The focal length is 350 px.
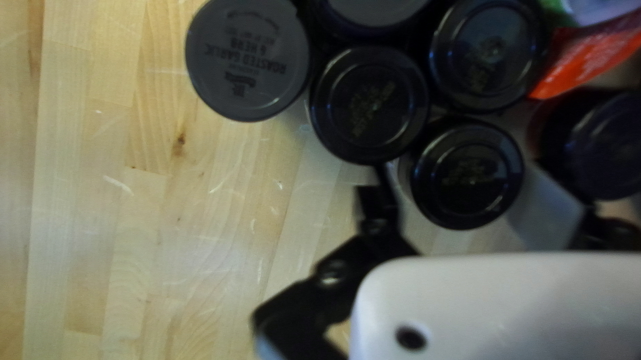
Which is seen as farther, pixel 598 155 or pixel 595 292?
pixel 598 155

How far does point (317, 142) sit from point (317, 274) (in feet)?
0.45

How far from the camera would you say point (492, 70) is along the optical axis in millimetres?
124

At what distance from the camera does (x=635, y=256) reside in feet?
0.29

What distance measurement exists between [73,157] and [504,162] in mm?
253

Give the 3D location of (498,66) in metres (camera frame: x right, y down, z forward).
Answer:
(0.065, -0.038, 0.124)

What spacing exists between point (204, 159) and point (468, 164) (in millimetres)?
169

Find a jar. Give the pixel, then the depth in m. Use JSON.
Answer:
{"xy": [467, 157], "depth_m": 0.132}

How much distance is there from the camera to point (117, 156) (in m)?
0.23

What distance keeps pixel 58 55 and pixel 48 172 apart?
7.7cm

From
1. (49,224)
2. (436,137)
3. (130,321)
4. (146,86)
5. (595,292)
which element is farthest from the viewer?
(130,321)

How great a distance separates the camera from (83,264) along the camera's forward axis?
255 millimetres

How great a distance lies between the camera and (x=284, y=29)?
112 mm

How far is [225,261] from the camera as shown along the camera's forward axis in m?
0.26

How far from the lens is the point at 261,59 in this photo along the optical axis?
0.375 ft

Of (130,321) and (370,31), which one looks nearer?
(370,31)

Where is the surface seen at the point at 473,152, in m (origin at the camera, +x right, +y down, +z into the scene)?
(0.060, -0.008, 0.131)

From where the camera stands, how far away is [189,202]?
0.25 m
